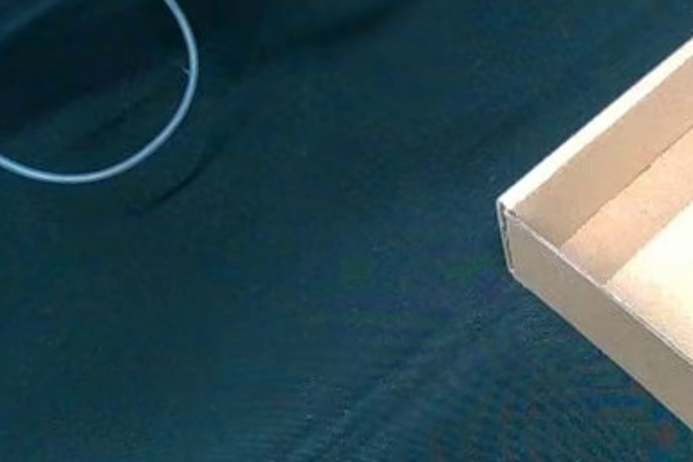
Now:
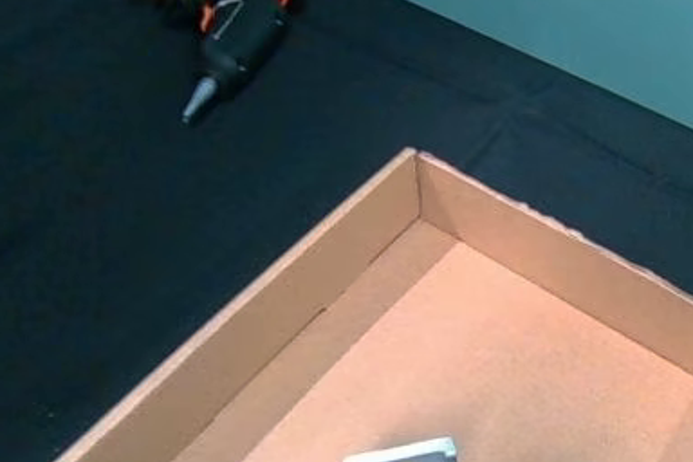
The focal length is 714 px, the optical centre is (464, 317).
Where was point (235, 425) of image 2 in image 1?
[677, 171]
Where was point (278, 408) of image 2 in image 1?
out of view
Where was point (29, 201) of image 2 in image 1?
out of view
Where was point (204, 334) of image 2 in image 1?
[683, 54]
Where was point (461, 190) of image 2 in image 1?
out of view
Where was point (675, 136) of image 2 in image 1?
out of view
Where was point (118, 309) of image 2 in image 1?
[535, 60]
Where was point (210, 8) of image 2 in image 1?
out of view
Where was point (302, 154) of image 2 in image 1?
out of view
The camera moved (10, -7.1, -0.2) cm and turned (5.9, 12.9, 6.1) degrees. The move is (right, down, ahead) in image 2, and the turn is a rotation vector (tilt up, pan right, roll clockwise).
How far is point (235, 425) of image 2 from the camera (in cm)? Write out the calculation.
Match in image 1: (677, 171)
Lens distortion: small
With the camera's turn undone = (677, 171) rotated by (-5.9, -12.9, -6.1) degrees = (497, 238)
Disparity in x = 497 - 235 = 262 px
Pixels from centre = 497 - 464 = 33 px
Depth = (focal length × move right - pixels from centre × move ahead) / disparity = (714 × 10 - 33 × (-0.2)) / 262 = (7140 - (-6.6)) / 262 = 7146.6 / 262 = 27.3 cm
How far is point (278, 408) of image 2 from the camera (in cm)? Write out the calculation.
Match in image 1: out of view, so can't triangulate
Depth ≈ 27.6 cm
